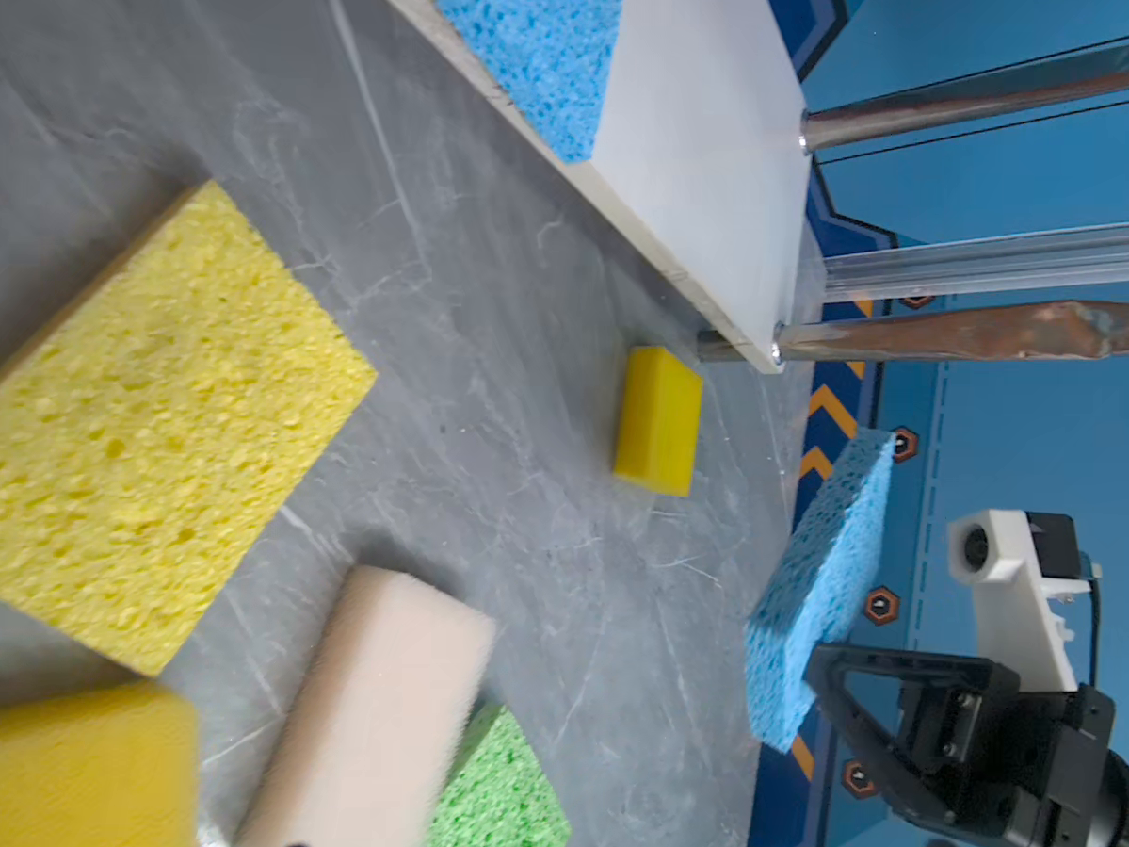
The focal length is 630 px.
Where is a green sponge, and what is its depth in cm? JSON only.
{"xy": [501, 829], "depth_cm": 33.4}
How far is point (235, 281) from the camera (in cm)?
20.0
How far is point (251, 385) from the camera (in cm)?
20.7
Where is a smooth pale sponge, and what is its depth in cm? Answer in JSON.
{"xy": [362, 758], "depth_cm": 24.7}
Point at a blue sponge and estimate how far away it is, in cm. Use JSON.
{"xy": [821, 582], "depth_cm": 26.6}
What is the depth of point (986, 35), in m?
0.533
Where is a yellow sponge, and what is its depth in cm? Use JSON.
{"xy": [92, 492], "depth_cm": 17.4}
